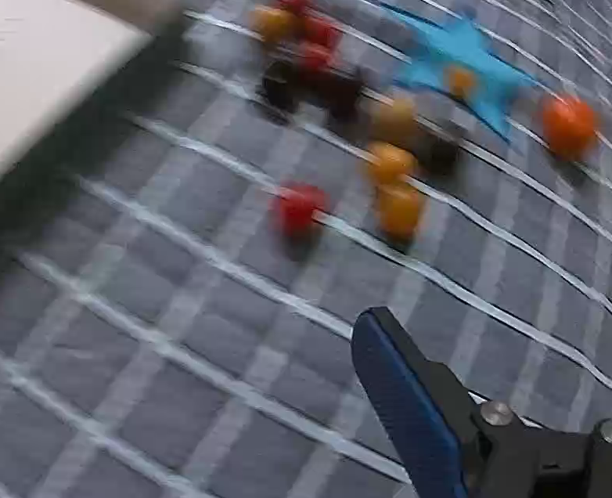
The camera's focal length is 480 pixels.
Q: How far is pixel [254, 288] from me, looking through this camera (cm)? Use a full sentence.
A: Relative to the camera, pixel [254, 288] sits at a depth of 19.8 centimeters.
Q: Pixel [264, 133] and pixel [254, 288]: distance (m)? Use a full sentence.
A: Going straight from pixel [264, 133] to pixel [254, 288] covers 0.080 meters.
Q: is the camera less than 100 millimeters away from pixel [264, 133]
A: nope
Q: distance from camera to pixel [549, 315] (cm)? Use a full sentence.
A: The distance from the camera to pixel [549, 315] is 23.0 centimeters.
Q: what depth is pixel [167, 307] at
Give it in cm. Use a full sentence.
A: Relative to the camera, pixel [167, 307] sits at a depth of 18.6 centimeters.
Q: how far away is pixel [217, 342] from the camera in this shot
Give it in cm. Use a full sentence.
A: The camera is separated from pixel [217, 342] by 18.5 centimeters.
